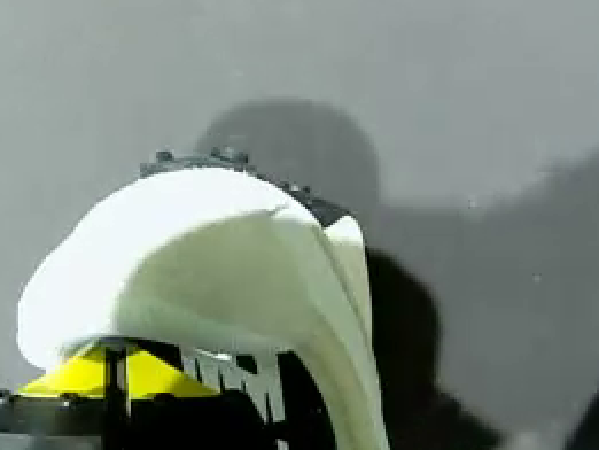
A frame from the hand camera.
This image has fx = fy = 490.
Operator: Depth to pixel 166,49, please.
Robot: Close to 18.8 cm.
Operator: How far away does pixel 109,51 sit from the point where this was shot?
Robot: Looks like 18.8 cm.
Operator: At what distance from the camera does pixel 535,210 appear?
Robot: Close to 18.8 cm.
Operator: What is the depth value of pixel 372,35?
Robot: About 19.0 cm from the camera.
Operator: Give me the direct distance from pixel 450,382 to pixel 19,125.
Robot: approx 21.5 cm
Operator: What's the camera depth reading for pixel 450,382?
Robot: It's 18.4 cm away.
